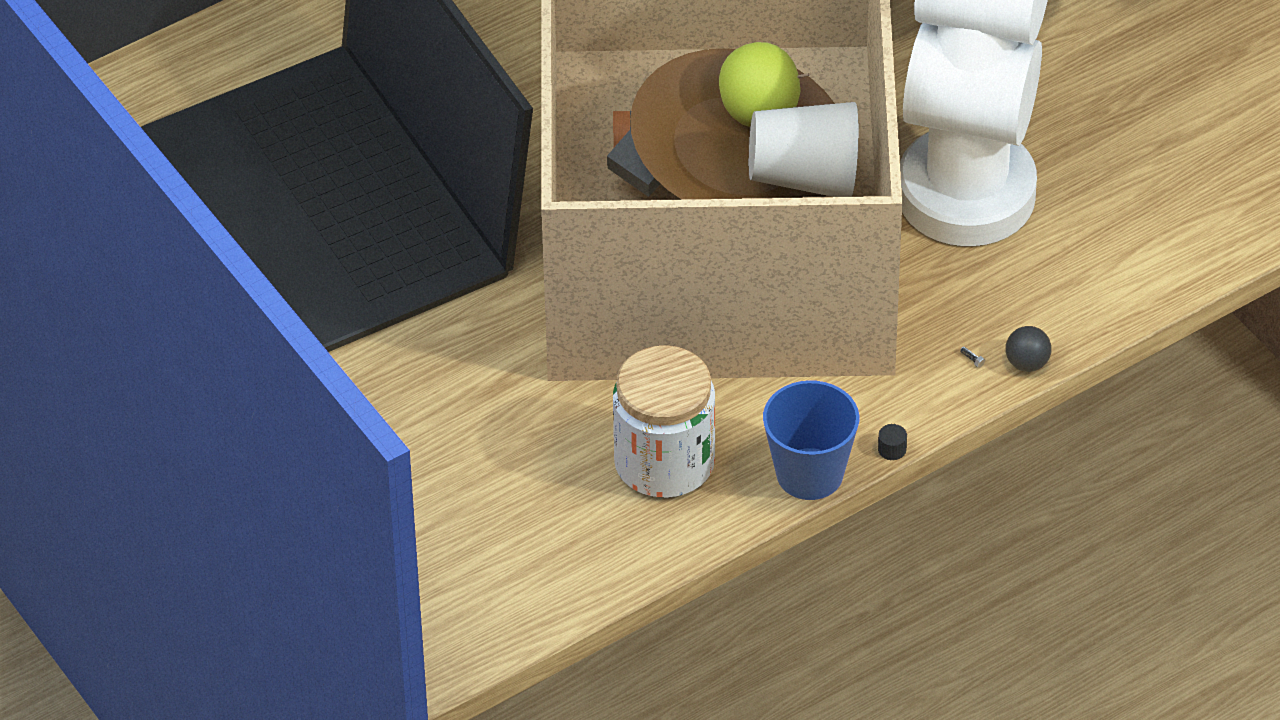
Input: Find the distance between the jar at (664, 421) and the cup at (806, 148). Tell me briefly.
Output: Straight-line distance, the jar at (664, 421) to the cup at (806, 148): 0.30 m.
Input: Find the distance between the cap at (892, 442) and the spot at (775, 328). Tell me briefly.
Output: Straight-line distance, the cap at (892, 442) to the spot at (775, 328): 0.14 m.
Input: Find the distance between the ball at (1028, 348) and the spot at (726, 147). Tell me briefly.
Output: Straight-line distance, the ball at (1028, 348) to the spot at (726, 147): 0.33 m.
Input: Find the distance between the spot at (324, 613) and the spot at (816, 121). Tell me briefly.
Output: Straight-line distance, the spot at (324, 613) to the spot at (816, 121): 0.62 m.
